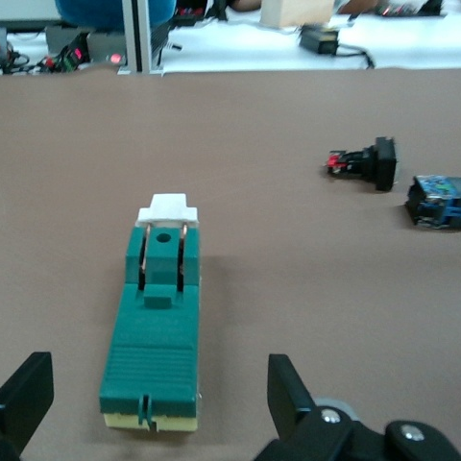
The longest measurement of the switch at (156, 327) is around 13 centimeters.
The switch at (156, 327) measures 4 centimeters across.
In camera coordinates, the switch at (156, 327) has a depth of 19 centimeters.
